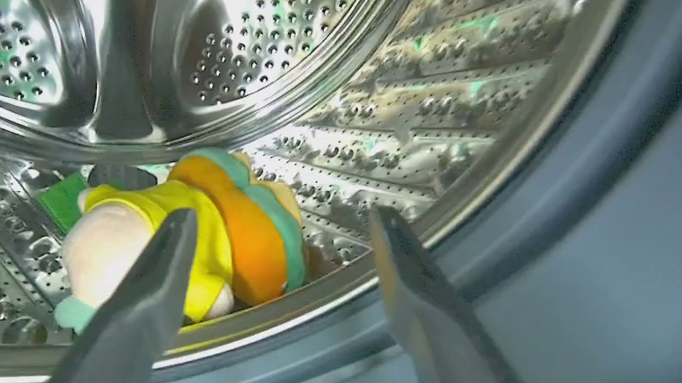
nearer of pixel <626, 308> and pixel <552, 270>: pixel <626, 308>
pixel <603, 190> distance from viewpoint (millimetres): 144
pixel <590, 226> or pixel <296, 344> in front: pixel <590, 226>
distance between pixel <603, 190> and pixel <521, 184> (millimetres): 26
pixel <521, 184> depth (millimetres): 162
